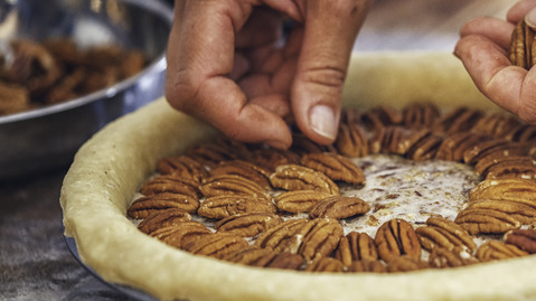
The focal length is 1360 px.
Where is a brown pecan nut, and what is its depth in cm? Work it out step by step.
Pixel: (234, 206)
Edge pixels: (198, 209), (272, 204)
Size in pixels = √((272 − 198)² + (209 − 204)²) = 74 px
Real size ≈ 3.2 cm
Distance = focal length × real size / size in pixels = 1360 × 3.2 / 74 = 58.8 cm
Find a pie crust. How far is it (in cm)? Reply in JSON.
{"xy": [369, 293], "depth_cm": 48.1}
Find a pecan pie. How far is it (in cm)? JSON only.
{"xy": [378, 205], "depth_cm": 59.2}
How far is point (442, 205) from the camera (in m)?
0.591
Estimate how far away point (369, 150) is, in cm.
65.5
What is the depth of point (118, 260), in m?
0.509
